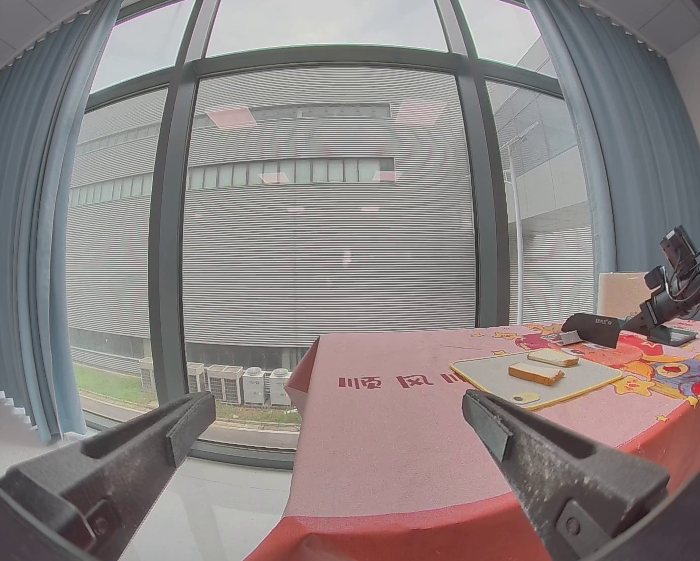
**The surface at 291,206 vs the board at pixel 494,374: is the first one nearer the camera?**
no

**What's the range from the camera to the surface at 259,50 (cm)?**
~102.0 cm

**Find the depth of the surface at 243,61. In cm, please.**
~102.5 cm

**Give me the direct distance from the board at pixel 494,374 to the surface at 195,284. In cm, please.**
~119.6 cm

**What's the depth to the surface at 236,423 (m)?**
~1.152 m

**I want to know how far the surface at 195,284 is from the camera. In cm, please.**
~111.5 cm

